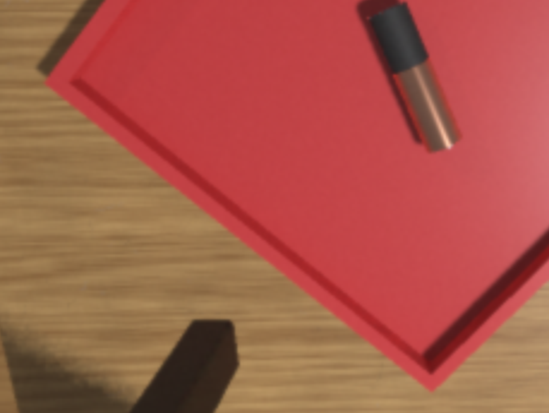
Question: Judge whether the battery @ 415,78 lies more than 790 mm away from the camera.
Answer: No.

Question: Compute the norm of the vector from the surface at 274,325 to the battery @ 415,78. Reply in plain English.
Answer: Roughly 150 mm.

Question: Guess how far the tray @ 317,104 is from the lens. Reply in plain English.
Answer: Around 374 mm.

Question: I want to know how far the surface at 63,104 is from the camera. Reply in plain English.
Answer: Estimated at 398 mm.

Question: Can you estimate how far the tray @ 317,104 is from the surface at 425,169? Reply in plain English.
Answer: Roughly 59 mm in a straight line.

